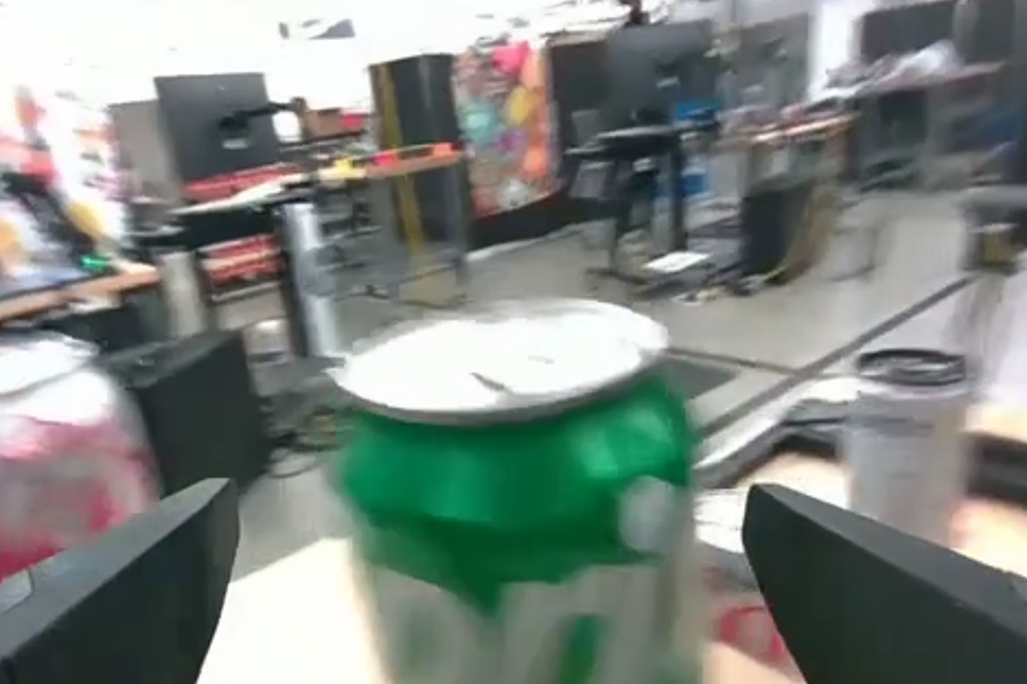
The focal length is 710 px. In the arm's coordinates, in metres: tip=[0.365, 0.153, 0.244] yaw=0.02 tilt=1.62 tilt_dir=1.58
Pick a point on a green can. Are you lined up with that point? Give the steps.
Green can: pixel (522, 538)
Spot straight below the gripper: (502, 588)
Gap right in the image ≈ 0.004 m
Gap up in the image ≈ 0.004 m
Image right, in the arm's axes = (cos(yaw), sin(yaw)) = (cos(0.02), sin(0.02)) = (1.000, 0.020)
Image up, in the arm's axes = (-sin(yaw), cos(yaw)) = (-0.020, 1.000)
Move = gap right × image right + gap up × image up = 0.004 × (1.000, 0.020) + 0.004 × (-0.020, 1.000) = (0.004, 0.004) m
New position = tip + move = (0.365, 0.153) + (0.004, 0.004) = (0.369, 0.157) m
Distance to move = √(0.004² + 0.004²) = 0.006 m
Lined up (within 0.02 m)? 0.006 < 0.02, so yes
